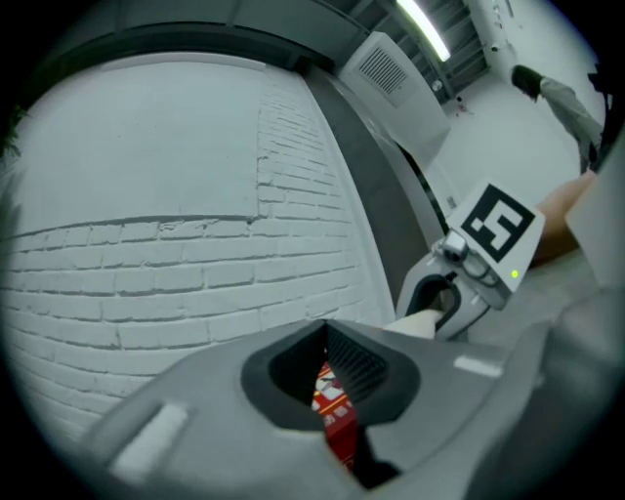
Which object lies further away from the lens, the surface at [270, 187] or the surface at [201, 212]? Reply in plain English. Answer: The surface at [270, 187] is further.
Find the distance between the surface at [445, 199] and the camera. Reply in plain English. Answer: 81.4 in or so.
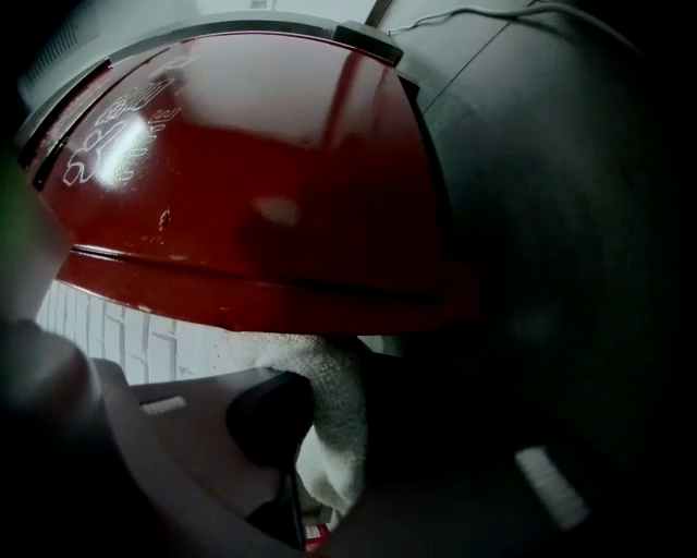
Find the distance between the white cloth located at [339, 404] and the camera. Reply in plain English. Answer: 2.9 in or so.
